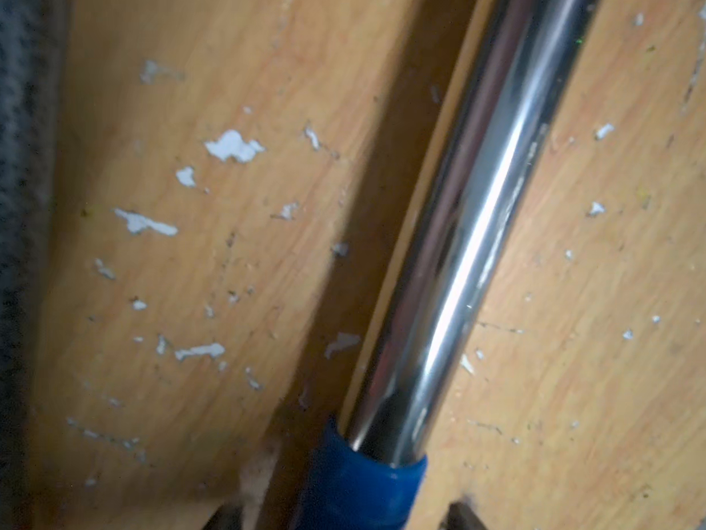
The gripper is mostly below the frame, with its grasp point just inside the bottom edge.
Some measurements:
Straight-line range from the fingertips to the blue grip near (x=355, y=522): 0.6 in.
